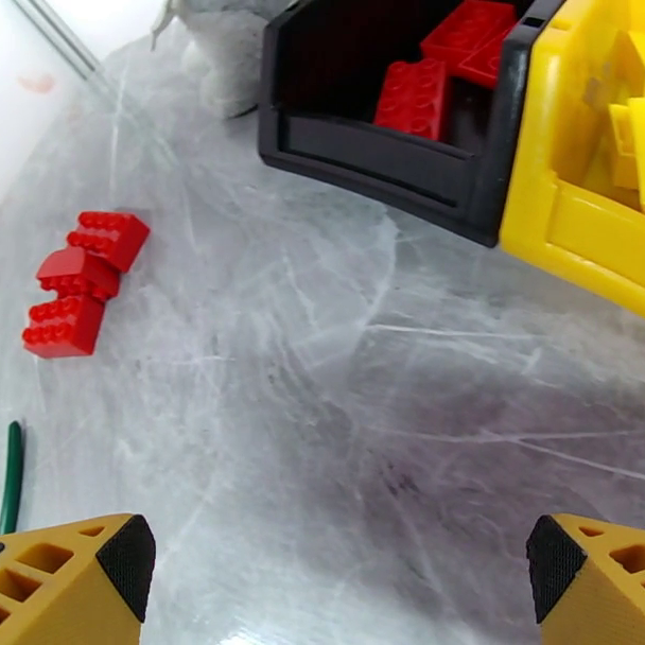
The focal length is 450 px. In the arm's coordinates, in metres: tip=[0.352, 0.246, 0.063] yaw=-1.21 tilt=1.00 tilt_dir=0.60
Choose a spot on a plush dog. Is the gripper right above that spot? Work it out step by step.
Plush dog: pixel (226, 28)
Spot straight below the gripper: (402, 543)
Gap right in the image ≈ -0.065 m
Gap up in the image ≈ 0.259 m
Image right, in the arm's axes = (cos(yaw), sin(yaw)) = (cos(-1.21), sin(-1.21)) = (0.353, -0.936)
Image up, in the arm's axes = (-sin(yaw), cos(yaw)) = (0.936, 0.353)
Move = gap right × image right + gap up × image up = -0.065 × (0.353, -0.936) + 0.259 × (0.936, 0.353) = (0.219, 0.152) m
New position = tip + move = (0.352, 0.246) + (0.219, 0.152) = (0.571, 0.398) m
Distance to move = √(0.219² + 0.152²) = 0.267 m
Lined up (within 0.02 m)? 0.267 ≥ 0.02, so no
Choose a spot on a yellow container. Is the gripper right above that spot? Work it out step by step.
Yellow container: pixel (577, 225)
Spot straight below the gripper: (402, 543)
Gap right in the image ≈ 0.070 m
Gap up in the image ≈ 0.080 m
Image right, in the arm's axes = (cos(yaw), sin(yaw)) = (cos(-1.21), sin(-1.21)) = (0.353, -0.936)
Image up, in the arm's axes = (-sin(yaw), cos(yaw)) = (0.936, 0.353)
Move = gap right × image right + gap up × image up = 0.070 × (0.353, -0.936) + 0.080 × (0.936, 0.353) = (0.100, -0.037) m
New position = tip + move = (0.352, 0.246) + (0.100, -0.037) = (0.452, 0.209) m
Distance to move = √(0.100² + (-0.037)²) = 0.107 m
Lined up (within 0.02 m)? 0.107 ≥ 0.02, so no
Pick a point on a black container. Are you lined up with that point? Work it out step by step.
Black container: pixel (330, 50)
Spot straight below the gripper: (402, 543)
Gap right in the image ≈ -0.004 m
Gap up in the image ≈ 0.202 m
Image right, in the arm's axes = (cos(yaw), sin(yaw)) = (cos(-1.21), sin(-1.21)) = (0.353, -0.936)
Image up, in the arm's axes = (-sin(yaw), cos(yaw)) = (0.936, 0.353)
Move = gap right × image right + gap up × image up = -0.004 × (0.353, -0.936) + 0.202 × (0.936, 0.353) = (0.188, 0.075) m
New position = tip + move = (0.352, 0.246) + (0.188, 0.075) = (0.540, 0.321) m
Distance to move = √(0.188² + 0.075²) = 0.202 m
Lined up (within 0.02 m)? 0.202 ≥ 0.02, so no
